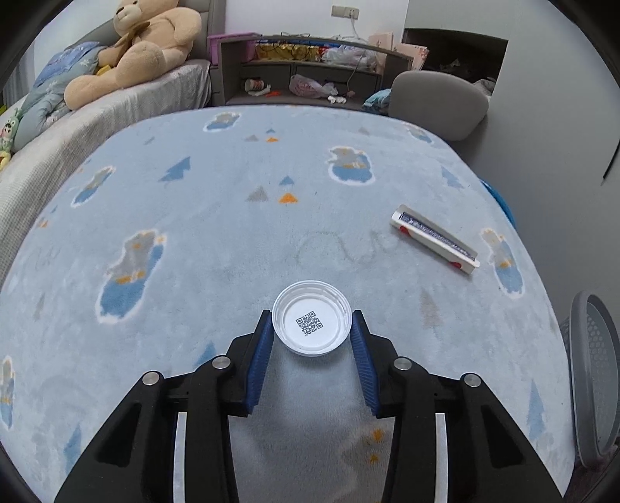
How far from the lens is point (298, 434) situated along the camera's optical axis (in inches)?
3.91

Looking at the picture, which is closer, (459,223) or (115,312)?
(115,312)

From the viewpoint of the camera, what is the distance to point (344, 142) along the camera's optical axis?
0.953 feet

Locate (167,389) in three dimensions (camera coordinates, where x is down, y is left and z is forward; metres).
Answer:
(0.044, 0.051, 0.065)

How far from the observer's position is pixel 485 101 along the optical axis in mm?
465

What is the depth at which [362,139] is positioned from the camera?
30.6 centimetres

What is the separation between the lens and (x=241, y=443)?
0.092 m

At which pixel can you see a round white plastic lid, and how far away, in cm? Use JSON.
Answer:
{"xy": [312, 323], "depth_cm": 12.5}

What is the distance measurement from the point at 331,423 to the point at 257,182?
8.12 inches

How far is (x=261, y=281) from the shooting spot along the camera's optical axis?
15.2cm

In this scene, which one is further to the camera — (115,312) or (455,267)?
(455,267)

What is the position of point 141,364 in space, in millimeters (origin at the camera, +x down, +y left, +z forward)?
(60, 103, 107)

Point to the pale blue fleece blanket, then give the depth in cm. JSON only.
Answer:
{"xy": [217, 240], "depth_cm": 16.9}

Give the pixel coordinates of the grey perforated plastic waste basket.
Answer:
(593,371)

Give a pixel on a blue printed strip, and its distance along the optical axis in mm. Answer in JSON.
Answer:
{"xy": [434, 239], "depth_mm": 172}

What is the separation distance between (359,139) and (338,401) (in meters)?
0.321

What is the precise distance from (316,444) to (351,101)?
1.198 metres

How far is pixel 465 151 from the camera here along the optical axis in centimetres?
70.1

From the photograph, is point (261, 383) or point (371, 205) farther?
point (371, 205)

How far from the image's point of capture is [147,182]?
210 millimetres

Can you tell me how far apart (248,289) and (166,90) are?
36.71 inches
